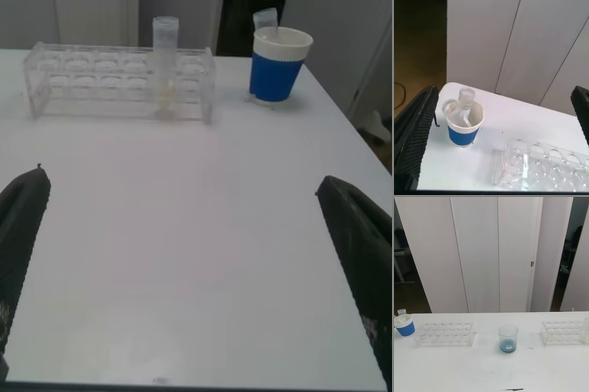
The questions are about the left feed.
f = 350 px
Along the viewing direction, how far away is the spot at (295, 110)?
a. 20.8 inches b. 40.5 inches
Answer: a.
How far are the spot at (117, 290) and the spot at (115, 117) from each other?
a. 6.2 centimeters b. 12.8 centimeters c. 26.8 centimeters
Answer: c.
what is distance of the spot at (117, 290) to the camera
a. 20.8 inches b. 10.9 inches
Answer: b.
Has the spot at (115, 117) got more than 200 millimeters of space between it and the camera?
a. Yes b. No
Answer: a.
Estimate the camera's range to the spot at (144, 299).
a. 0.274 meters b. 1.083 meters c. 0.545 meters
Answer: a.
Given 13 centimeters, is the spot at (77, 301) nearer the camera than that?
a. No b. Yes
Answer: a.
